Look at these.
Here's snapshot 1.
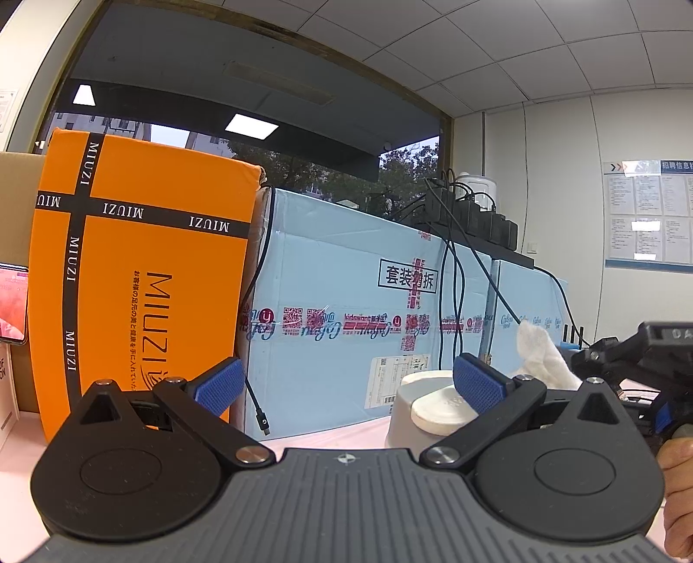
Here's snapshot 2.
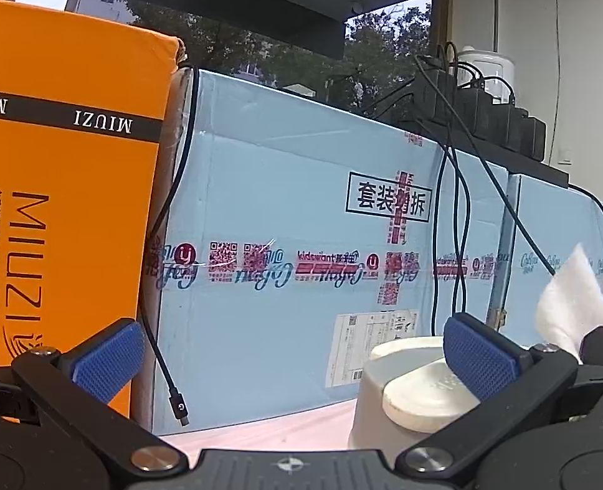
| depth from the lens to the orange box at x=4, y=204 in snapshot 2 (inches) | 9.3 |
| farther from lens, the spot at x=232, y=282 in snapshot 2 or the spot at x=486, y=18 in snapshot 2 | spot at x=486, y=18 in snapshot 2 |
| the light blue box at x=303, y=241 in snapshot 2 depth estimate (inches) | 16.2 |
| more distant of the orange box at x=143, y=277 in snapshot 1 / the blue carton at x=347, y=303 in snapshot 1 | blue carton |
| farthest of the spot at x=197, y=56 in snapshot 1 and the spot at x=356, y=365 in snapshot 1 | spot at x=197, y=56 in snapshot 1 |
